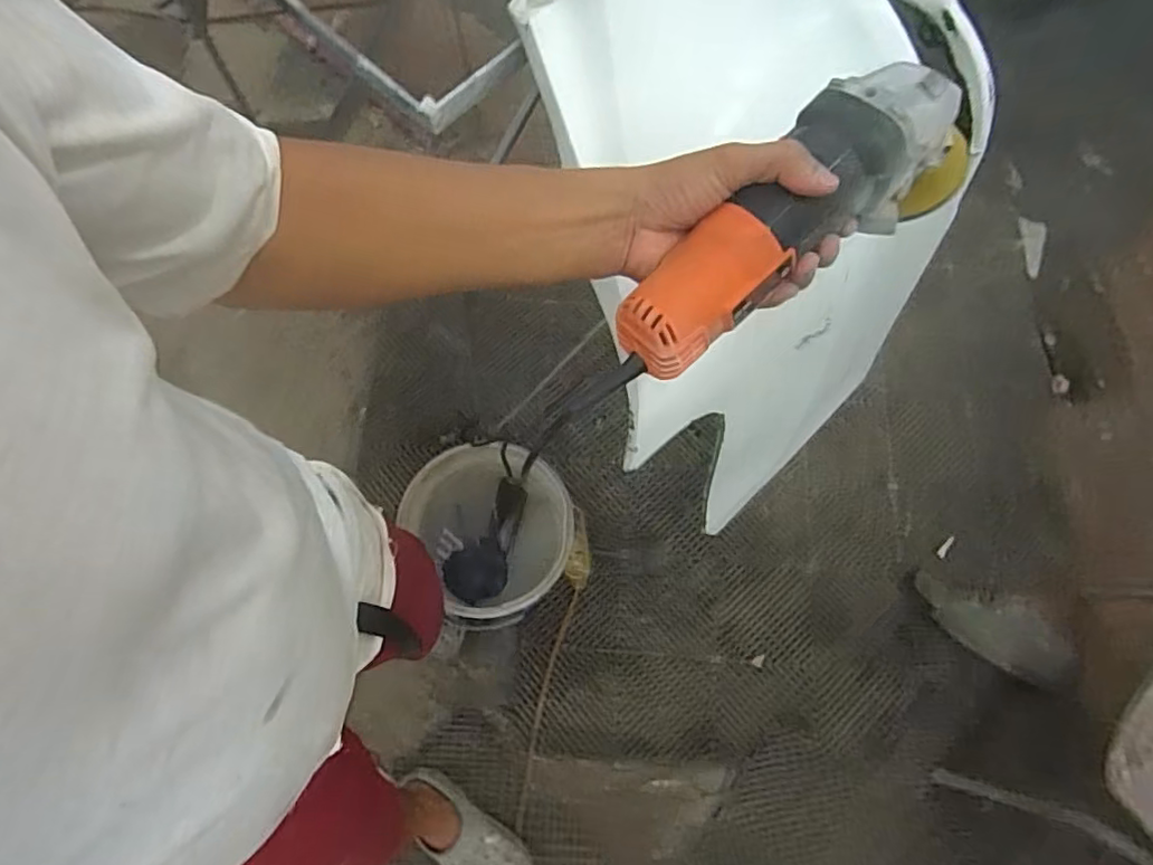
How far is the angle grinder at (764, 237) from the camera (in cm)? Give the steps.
Edges: (940, 72), (650, 376)
Physical size: about 26.6 cm
Size in the image = sqrt((940 - 650)^2 + (376 - 72)^2) = 420 px
Focal length: about 660 px
Depth = focal length * physical size / size in the image = 660 * 26.6 / 420 = 41.8 cm
